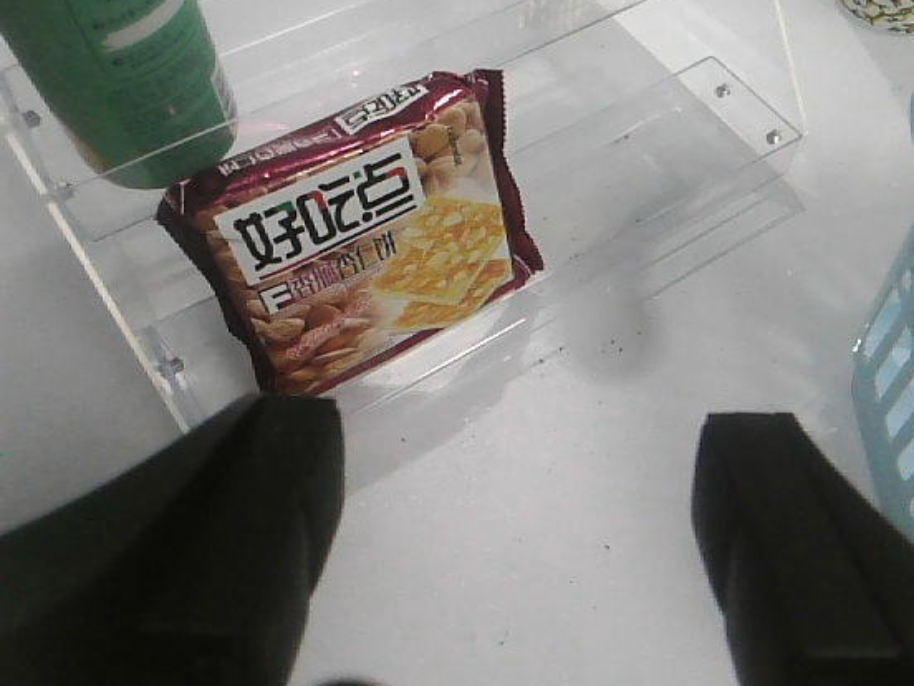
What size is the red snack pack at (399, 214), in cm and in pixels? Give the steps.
Real span ≈ 13.5 cm
Edges: (221, 301), (506, 163)
Span in the image = √((506 - 221)² + (301 - 163)²) = 317 px
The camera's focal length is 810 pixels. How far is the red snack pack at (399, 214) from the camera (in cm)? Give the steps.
Distance = focal length · real span / span in the image = 810 · 13.5 / 317 = 34.5 cm
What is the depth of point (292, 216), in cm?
31.5
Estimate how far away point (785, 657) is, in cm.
7.7
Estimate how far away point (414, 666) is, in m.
0.334
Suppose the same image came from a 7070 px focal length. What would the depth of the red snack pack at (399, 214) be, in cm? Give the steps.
Distance = focal length · real span / span in the image = 7070 · 13.5 / 317 = 301.1 cm
